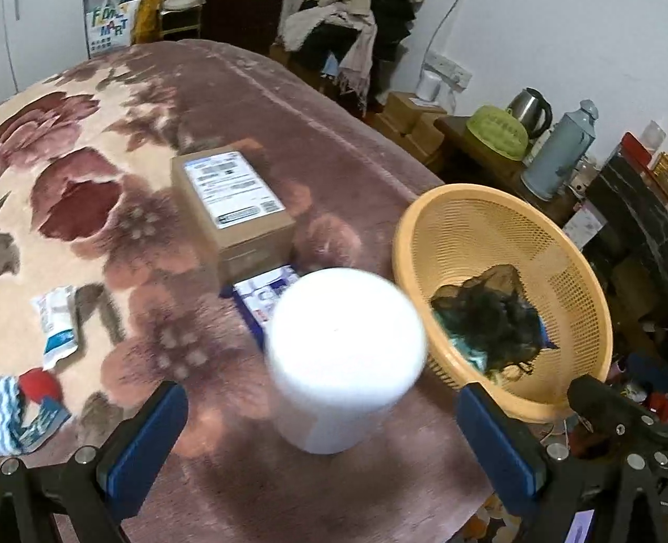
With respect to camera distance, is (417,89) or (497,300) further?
(417,89)

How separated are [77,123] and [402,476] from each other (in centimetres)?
81.3

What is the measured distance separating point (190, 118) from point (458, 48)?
1.370 meters

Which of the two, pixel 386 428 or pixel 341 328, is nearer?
pixel 341 328

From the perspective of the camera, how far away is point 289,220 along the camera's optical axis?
1.076 feet

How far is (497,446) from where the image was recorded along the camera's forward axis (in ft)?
0.244

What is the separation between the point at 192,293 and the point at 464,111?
154.3cm

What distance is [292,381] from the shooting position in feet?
0.550

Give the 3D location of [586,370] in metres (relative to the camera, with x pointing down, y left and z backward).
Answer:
(0.100, -0.272, -0.257)

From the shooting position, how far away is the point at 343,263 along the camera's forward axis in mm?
394

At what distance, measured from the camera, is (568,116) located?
67.2cm

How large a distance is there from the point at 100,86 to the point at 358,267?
0.798 m

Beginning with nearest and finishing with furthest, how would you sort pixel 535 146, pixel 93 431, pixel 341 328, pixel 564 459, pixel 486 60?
pixel 564 459 → pixel 341 328 → pixel 93 431 → pixel 535 146 → pixel 486 60

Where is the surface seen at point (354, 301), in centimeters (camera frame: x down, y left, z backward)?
(1.8, -1.3, -19.9)

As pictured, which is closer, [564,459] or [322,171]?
[564,459]

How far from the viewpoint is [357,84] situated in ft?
4.459

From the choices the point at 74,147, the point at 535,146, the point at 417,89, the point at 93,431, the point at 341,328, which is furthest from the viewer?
the point at 417,89

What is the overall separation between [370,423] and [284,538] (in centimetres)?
13.9

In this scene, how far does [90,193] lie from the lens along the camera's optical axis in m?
0.365

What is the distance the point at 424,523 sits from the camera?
0.230 metres

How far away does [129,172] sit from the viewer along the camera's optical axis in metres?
0.405

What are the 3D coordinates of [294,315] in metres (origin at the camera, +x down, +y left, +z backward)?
(0.026, 0.023, -0.186)

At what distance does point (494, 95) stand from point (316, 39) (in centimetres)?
84.9
